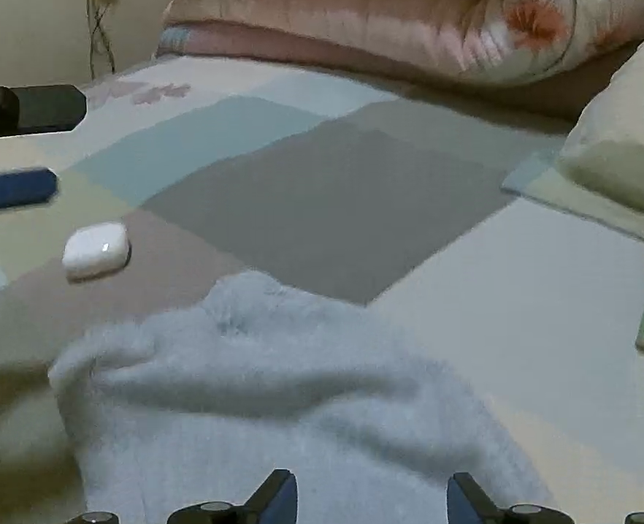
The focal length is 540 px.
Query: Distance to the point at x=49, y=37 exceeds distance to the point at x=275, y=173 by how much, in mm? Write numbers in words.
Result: Seven hundred fifty-five millimetres
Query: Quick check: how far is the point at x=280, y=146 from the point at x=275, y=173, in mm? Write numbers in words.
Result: Seventy-one millimetres
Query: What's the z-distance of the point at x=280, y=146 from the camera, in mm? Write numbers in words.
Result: Five hundred eighty millimetres
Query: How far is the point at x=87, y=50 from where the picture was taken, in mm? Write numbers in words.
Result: One thousand three hundred sixty-four millimetres
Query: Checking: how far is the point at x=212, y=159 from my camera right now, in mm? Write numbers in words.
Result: Five hundred seventy-four millimetres
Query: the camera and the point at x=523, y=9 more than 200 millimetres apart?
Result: Yep
